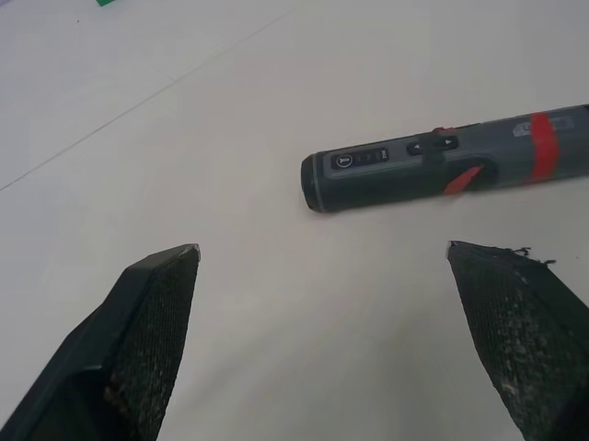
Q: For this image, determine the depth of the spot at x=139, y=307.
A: approximately 6.4 cm
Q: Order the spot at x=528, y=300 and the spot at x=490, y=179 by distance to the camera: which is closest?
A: the spot at x=528, y=300
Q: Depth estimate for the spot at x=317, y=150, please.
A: approximately 22.9 cm
